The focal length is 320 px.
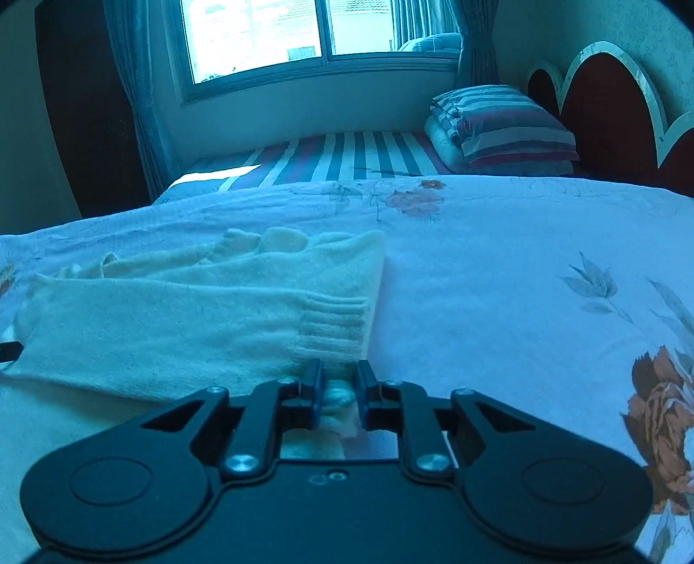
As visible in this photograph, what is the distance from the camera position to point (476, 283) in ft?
0.683

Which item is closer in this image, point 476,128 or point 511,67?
point 476,128

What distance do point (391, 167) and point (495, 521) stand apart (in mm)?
1279

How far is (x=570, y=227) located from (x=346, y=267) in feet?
0.729

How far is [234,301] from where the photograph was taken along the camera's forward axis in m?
0.202

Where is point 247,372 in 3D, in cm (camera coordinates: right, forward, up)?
(-4.7, 15.9, -3.9)

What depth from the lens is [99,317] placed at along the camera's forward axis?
0.683 feet

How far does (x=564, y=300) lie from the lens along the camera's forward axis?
184 millimetres

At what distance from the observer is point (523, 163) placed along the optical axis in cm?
97.1

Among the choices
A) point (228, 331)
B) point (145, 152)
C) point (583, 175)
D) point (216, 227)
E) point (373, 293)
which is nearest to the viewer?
point (228, 331)

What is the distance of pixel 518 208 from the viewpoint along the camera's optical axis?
0.279 m

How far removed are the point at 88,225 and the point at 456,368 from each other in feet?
1.794

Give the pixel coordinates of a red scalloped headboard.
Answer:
[607, 113]

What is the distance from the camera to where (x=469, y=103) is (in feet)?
3.441

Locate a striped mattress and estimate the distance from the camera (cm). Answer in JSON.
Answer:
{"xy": [347, 156], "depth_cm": 134.2}

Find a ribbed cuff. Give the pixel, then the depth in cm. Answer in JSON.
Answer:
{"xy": [334, 329], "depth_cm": 17.5}

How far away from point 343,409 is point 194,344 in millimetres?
104

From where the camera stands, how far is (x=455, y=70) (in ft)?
4.529

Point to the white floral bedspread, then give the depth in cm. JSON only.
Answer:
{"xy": [520, 282], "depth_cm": 20.3}

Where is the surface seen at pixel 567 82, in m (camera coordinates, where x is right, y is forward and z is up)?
(1.030, 0.946, 0.963)

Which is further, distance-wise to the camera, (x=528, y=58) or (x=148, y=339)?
(x=528, y=58)
